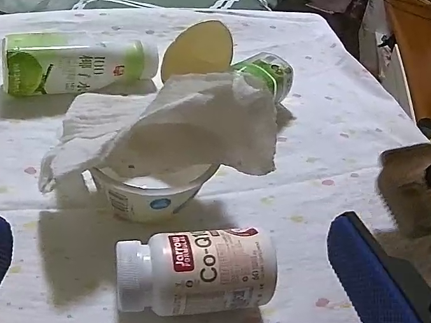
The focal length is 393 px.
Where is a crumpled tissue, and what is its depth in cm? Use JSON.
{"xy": [169, 129], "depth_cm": 22.1}
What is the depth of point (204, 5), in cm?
101.8
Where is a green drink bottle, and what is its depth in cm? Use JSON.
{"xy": [74, 70], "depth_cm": 34.9}
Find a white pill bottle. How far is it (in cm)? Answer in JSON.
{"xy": [198, 272], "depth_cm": 18.3}
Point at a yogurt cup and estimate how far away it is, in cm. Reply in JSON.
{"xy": [149, 193], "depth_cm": 22.1}
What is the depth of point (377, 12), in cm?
170.2
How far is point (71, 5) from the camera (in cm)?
102.1
